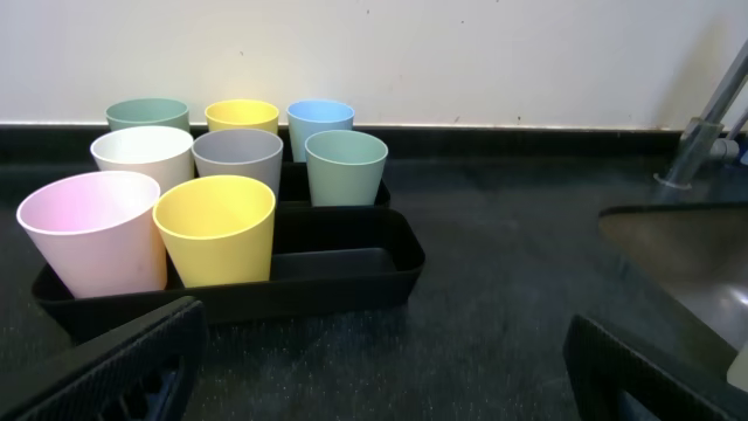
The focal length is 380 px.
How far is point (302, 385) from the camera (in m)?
0.24
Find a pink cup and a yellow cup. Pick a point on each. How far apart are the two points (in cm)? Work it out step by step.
Pink cup: pixel (84, 216), depth ≈ 25.8 cm
Yellow cup: pixel (214, 214), depth ≈ 28.2 cm
Offset in the image plane ≈ 8.0 cm
Depth offset = 28.2 - 25.8 = 2.4 cm
Straight-line distance = √(offset in the image plane² + depth offset²) = √(8.0² + 2.4²) = 8.4 cm
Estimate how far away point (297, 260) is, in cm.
33.1
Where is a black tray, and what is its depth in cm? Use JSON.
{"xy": [348, 257], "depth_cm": 34.0}
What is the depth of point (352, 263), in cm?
33.5
